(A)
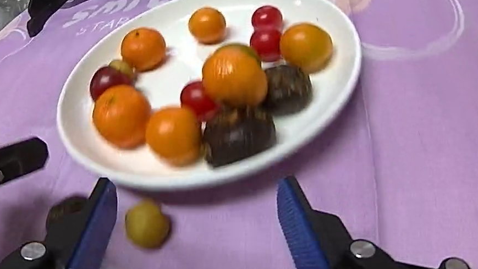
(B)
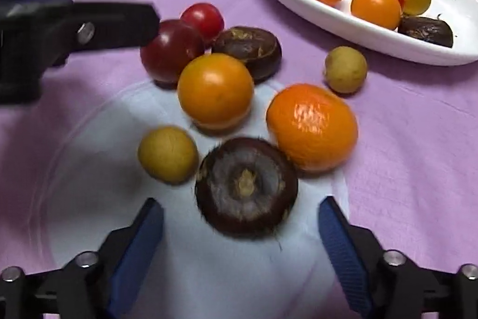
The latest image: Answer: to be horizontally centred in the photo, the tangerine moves left.
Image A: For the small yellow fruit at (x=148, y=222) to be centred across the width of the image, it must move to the right.
